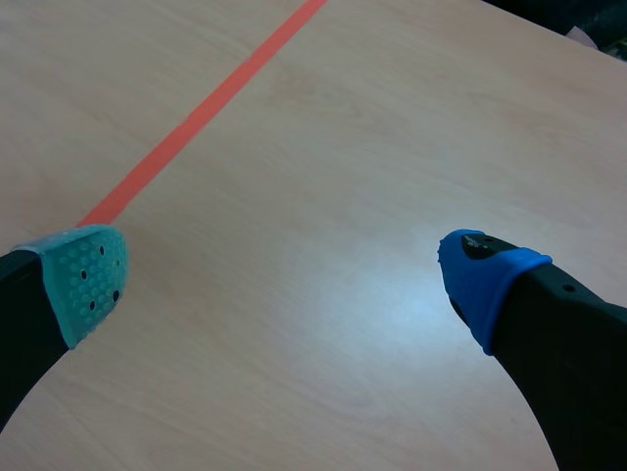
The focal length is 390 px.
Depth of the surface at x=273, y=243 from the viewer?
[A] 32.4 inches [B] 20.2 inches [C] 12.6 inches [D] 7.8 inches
C
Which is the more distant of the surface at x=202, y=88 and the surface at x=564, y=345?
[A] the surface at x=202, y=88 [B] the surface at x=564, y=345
A
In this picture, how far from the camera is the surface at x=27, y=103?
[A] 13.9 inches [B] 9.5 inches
A
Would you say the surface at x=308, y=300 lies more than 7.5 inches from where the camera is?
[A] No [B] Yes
B
